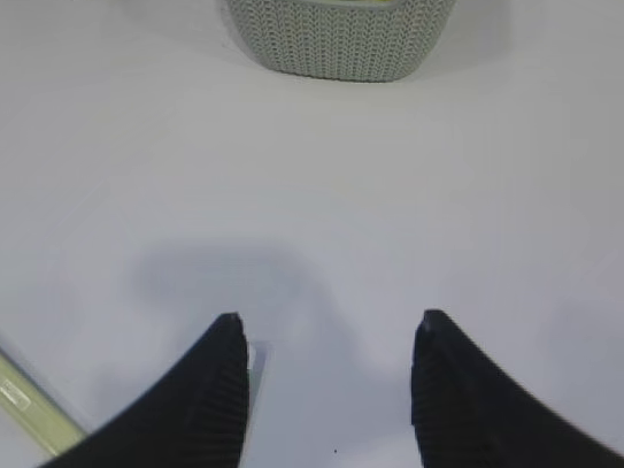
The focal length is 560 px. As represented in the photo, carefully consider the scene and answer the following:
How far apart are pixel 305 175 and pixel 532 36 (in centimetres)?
20.1

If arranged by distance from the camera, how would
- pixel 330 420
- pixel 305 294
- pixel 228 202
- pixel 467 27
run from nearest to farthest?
pixel 330 420 < pixel 305 294 < pixel 228 202 < pixel 467 27

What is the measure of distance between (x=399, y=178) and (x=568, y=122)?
122 millimetres

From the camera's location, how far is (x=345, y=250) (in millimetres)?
321

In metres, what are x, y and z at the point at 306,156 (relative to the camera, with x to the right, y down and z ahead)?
(-0.004, -0.048, 0.351)

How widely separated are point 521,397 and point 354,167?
0.271 m

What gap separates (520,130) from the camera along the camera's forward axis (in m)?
0.359

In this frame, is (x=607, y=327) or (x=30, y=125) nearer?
(x=607, y=327)

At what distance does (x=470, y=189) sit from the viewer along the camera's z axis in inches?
13.35

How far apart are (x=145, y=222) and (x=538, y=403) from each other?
280 millimetres

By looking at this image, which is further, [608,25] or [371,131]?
[608,25]

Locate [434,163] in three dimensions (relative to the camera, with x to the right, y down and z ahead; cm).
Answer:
(7.7, -4.4, 34.8)

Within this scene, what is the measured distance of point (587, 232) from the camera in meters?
0.325

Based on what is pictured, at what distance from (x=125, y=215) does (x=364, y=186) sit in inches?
5.56

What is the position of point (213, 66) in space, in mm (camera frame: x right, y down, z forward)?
(-68, -115, 386)

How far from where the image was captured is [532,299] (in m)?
0.307

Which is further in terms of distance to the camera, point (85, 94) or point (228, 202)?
point (85, 94)

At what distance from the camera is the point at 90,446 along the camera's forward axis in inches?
2.90

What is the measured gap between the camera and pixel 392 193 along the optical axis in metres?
0.338

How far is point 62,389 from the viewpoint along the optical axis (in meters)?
0.289

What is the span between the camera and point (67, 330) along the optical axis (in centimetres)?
30.2

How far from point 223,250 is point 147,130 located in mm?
100

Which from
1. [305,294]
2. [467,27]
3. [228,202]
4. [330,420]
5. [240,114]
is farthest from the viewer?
[467,27]
